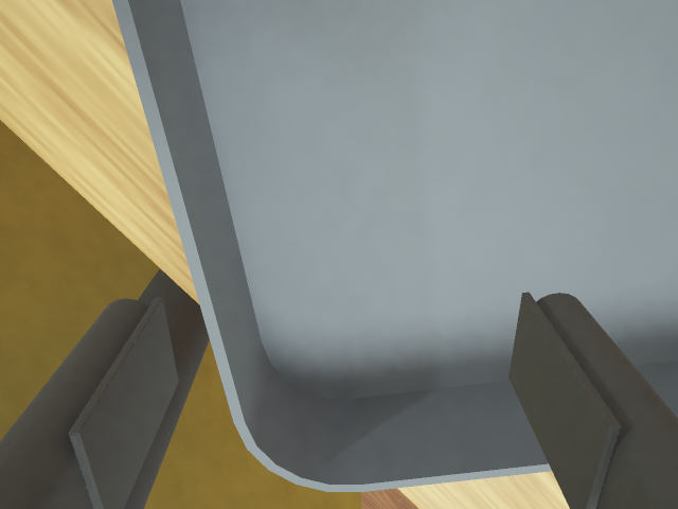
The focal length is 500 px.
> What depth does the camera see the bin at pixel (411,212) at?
21.6 cm
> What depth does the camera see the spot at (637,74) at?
19.4 cm
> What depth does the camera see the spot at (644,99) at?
19.8 cm
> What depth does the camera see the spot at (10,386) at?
50.1 cm
